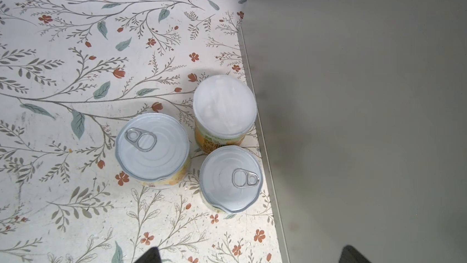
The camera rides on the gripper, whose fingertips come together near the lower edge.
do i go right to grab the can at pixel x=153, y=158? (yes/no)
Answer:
no
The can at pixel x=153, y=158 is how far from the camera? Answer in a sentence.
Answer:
Measured from the camera, the can at pixel x=153, y=158 is 20.2 cm away.
